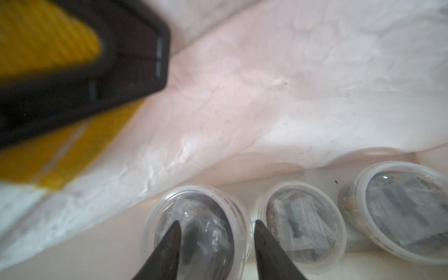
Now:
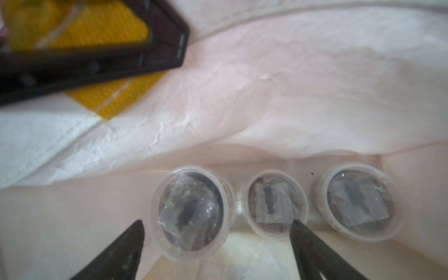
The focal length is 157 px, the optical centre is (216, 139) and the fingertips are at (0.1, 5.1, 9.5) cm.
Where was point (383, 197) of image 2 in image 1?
[441, 201]
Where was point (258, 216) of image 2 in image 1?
[282, 241]
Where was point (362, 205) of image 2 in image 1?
[415, 215]
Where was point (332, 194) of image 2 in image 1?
[372, 204]
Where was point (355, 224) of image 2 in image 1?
[411, 241]
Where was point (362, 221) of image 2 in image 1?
[421, 236]
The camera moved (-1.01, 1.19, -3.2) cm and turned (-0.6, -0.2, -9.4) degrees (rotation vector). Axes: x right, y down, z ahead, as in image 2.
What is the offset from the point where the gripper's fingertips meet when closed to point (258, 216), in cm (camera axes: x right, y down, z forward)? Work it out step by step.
Match in image 1: (282, 241)
Lens distortion: small
With the camera's turn undone = (282, 241) rotated by (0.6, 0.2, 9.4) degrees = (265, 248)
Shift in y = 248 − 216 = 32 px
Pixels from centre = 248 − 139 = 109 px
Depth = (focal length × move down − pixels from centre × move ahead) ÷ shift = (157 × 1.19 − 109 × (-3.2)) ÷ 32 = (186.83 − (-348.8)) ÷ 32 = 535.63 ÷ 32 = 16.7 cm
Right of the camera ≈ 4.5 cm
Down from the camera ≈ 7.6 cm
From the fingertips = (right, down, depth) − fingertips = (4.5, 7.6, 16.7) − (0.1, 5.1, 9.5) = (4.4, 2.5, 7.2) cm
Between the fingers? no
